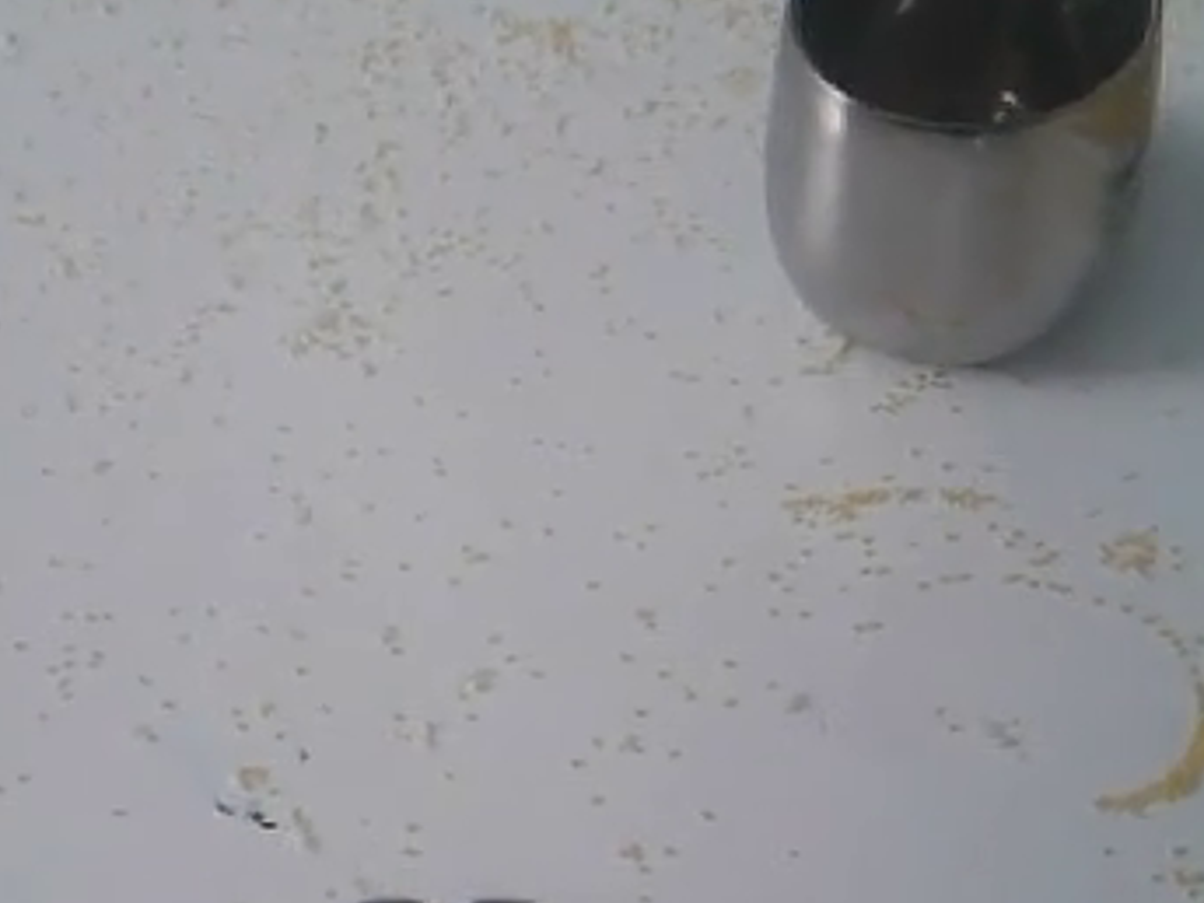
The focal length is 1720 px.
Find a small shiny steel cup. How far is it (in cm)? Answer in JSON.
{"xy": [971, 26], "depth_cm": 33.8}
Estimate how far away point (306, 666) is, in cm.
35.5
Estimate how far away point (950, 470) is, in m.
0.353
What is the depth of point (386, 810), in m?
0.335
